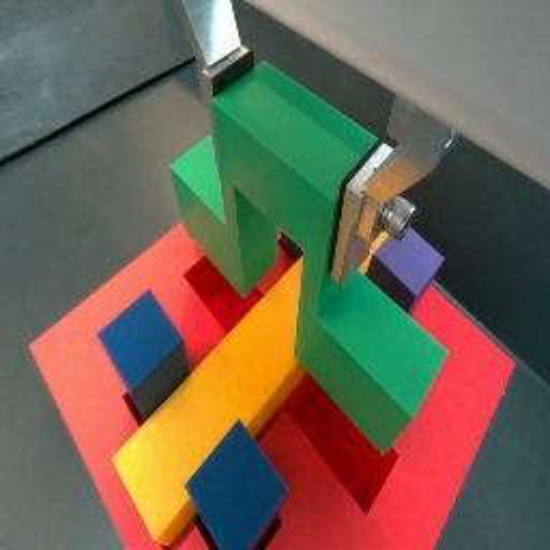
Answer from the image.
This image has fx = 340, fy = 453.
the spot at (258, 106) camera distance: 12.7 centimetres
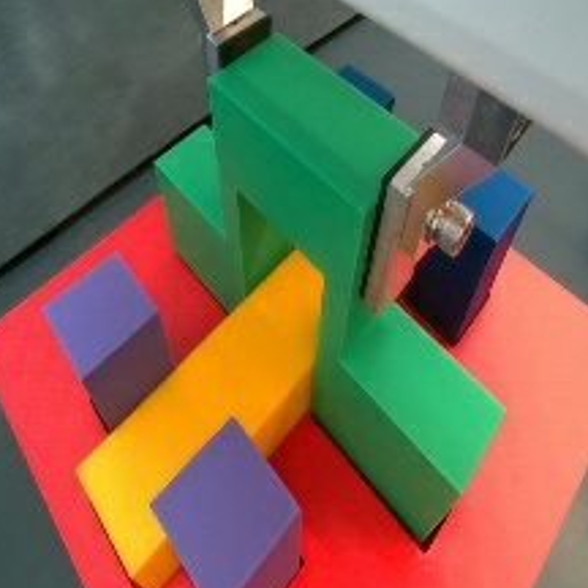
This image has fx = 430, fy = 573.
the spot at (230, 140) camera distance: 14.8 centimetres
